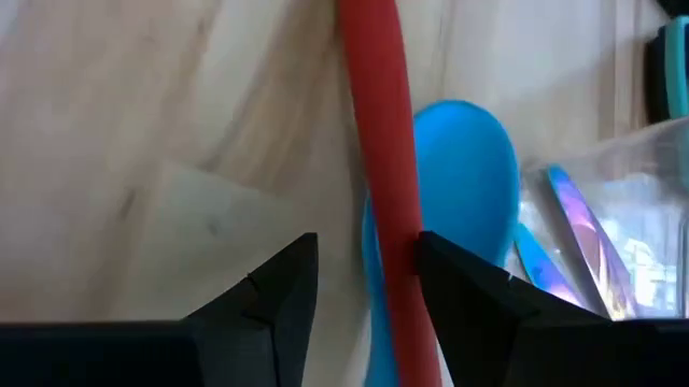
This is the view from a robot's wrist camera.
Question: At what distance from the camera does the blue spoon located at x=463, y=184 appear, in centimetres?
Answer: 14 cm

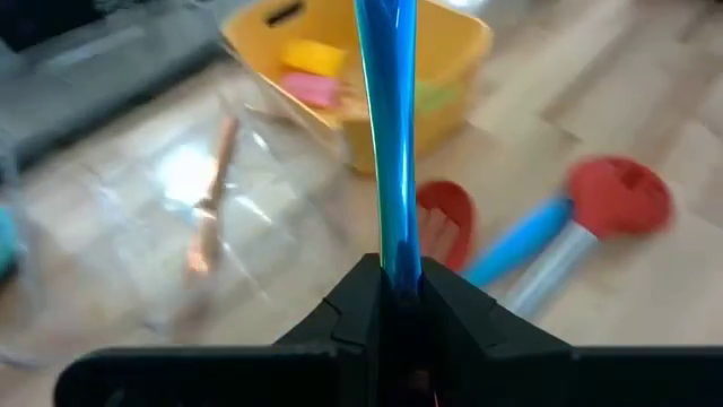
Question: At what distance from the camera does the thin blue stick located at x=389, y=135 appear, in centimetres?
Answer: 9 cm

